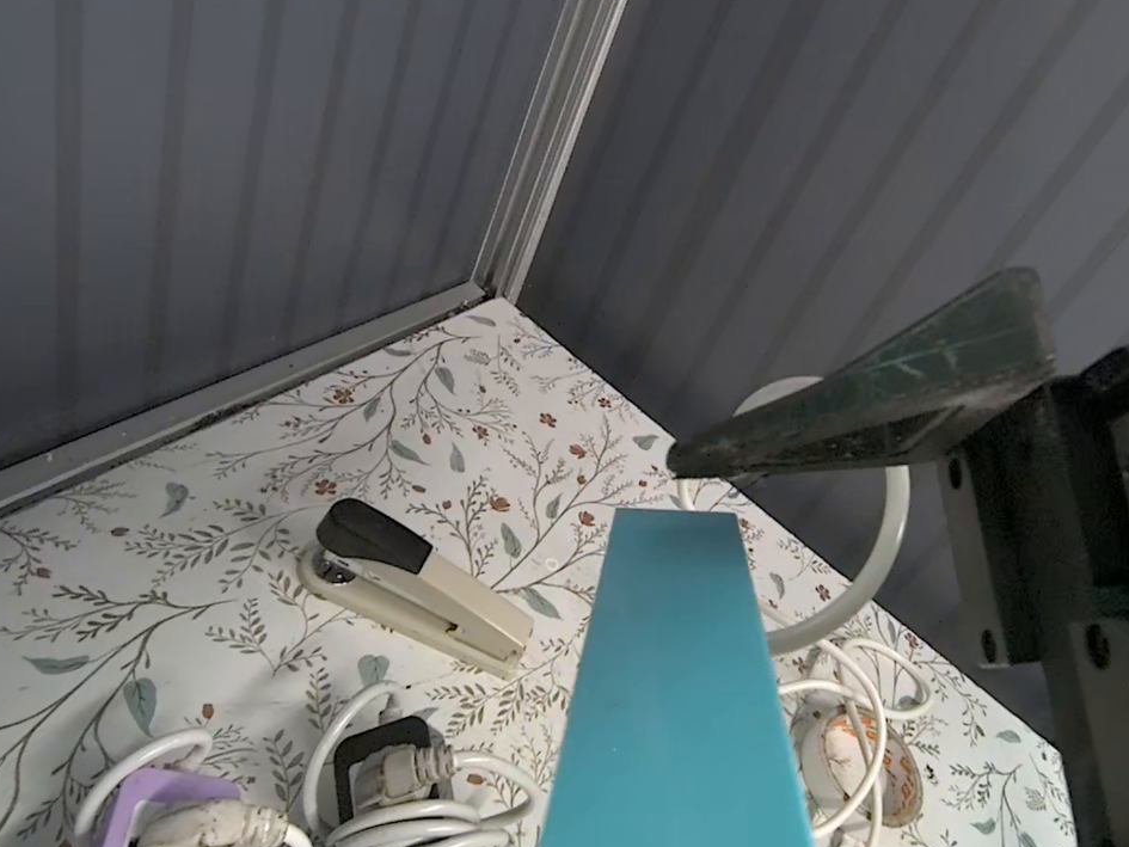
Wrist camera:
How much is the width of the beige stapler, in meters? Number only. Answer: 0.057
Checking: how far is the beige stapler from my camera right now, in meters? Number only. Answer: 0.491
Roughly how long would you say the beige stapler is, in meters? Number only. Answer: 0.141
